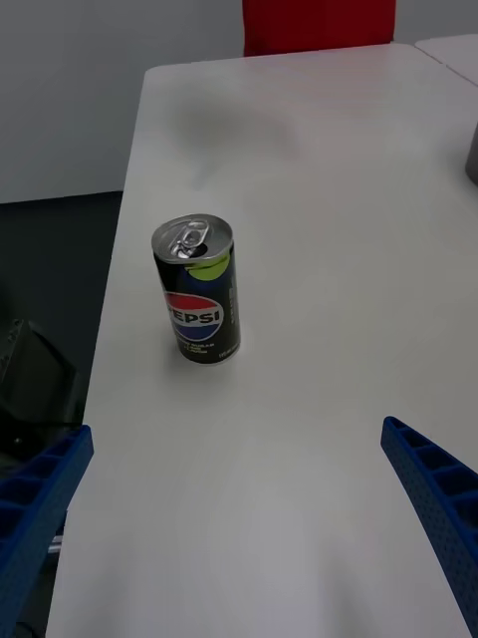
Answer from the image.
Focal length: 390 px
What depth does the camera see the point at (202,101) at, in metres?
Roughly 0.690 m.
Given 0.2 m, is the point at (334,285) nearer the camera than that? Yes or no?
no
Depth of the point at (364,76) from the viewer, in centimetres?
Approximately 73.1 cm.
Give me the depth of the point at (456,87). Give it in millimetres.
Roughly 671 mm.
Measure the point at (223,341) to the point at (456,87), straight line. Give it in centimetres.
~69.2 cm
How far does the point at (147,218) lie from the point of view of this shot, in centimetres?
The depth is 44.0 cm.
